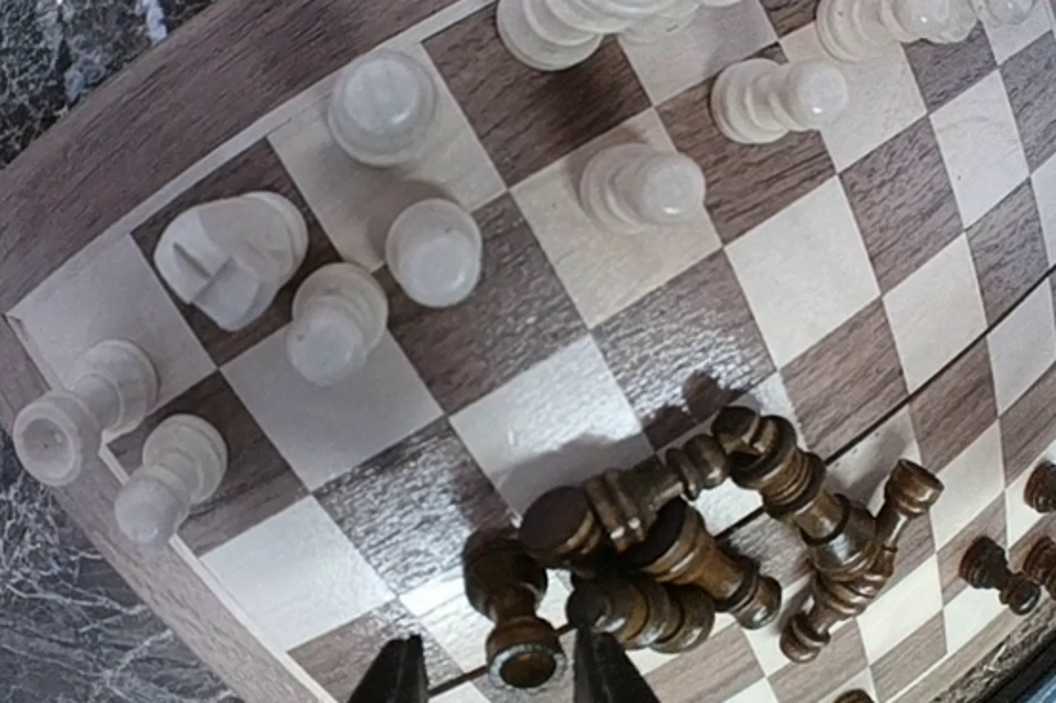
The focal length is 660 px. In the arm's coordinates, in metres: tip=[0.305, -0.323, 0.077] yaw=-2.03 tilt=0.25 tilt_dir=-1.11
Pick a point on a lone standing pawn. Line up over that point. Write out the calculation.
Lone standing pawn: at (517, 610)
Spot straight below the gripper: (490, 623)
Gap right in the image ≈ 0.006 m
Gap up in the image ≈ -0.004 m
Image right, in the arm's axes = (cos(yaw), sin(yaw)) = (cos(-2.03), sin(-2.03)) = (-0.443, -0.896)
Image up, in the arm's axes = (-sin(yaw), cos(yaw)) = (0.896, -0.443)
Move = gap right × image right + gap up × image up = 0.006 × (-0.443, -0.896) + (-0.004) × (0.896, -0.443) = (-0.006, -0.004) m
Goal = tip + move = (0.305, -0.323) + (-0.006, -0.004) = (0.299, -0.327) m
Distance to move = √((-0.006)² + (-0.004)²) = 0.007 m
Lined up before moving (within 0.02 m)? 0.007 < 0.02, so yes
